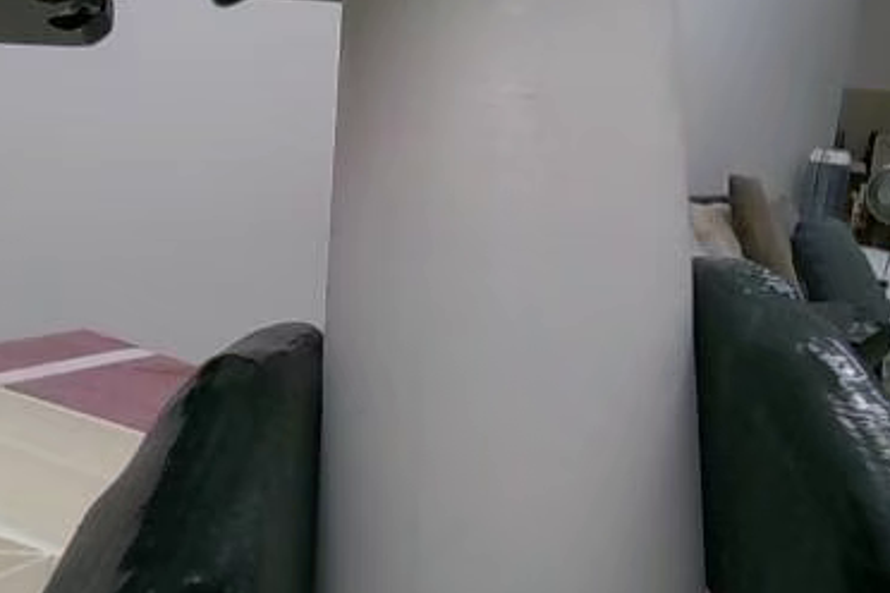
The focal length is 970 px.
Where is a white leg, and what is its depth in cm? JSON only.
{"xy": [515, 591], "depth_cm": 7.8}
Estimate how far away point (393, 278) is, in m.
0.086
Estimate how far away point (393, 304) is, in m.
0.085
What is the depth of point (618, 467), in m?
0.080
